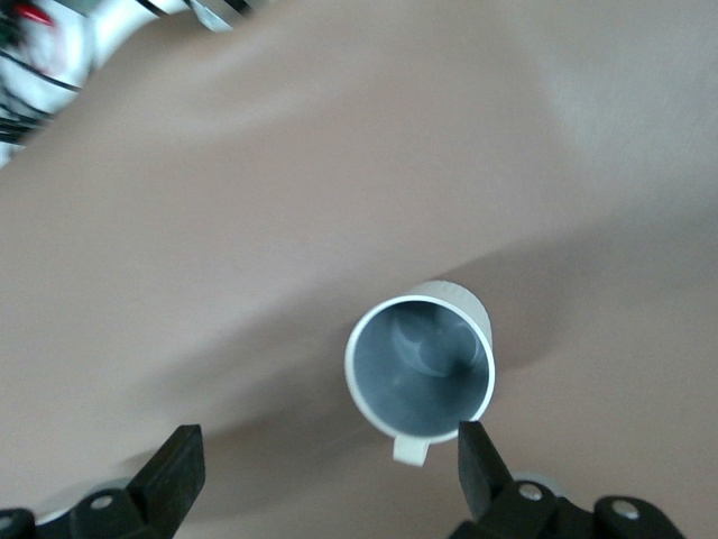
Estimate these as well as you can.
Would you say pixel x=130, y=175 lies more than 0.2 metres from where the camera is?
yes

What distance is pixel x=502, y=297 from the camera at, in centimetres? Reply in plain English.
Pixel x=502, y=297 sits 31.6 centimetres from the camera.

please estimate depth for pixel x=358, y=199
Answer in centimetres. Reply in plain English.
From the lens, pixel x=358, y=199 is about 34.0 centimetres away.

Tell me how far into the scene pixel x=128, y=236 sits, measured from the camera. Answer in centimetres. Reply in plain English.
Looking through the camera, pixel x=128, y=236 is about 39.9 centimetres away.

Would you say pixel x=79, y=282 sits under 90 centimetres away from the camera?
yes

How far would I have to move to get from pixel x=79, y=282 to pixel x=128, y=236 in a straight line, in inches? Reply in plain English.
A string stretched from pixel x=79, y=282 to pixel x=128, y=236 would measure 3.1 inches.

